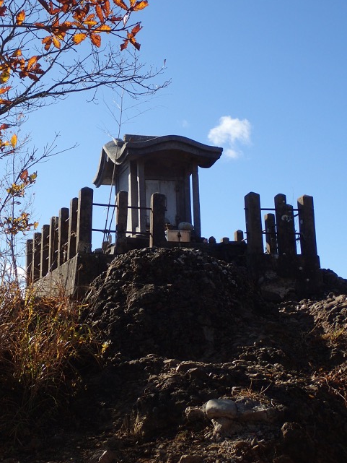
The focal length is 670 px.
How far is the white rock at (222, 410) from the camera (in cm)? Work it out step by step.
Edges: (204, 409), (237, 409)
Real size ≈ 20.2 cm
Size in pixels = 237 - 204 = 33 px
Distance = focal length × real size / size in pixels = 670 × 20.2 / 33 = 410.1 cm
